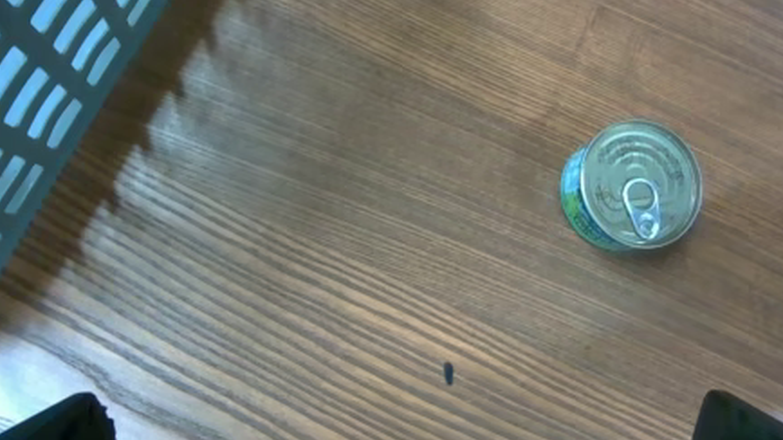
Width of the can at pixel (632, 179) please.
I'd put it at 7.9 cm.

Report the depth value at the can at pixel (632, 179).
Close to 33.7 cm.

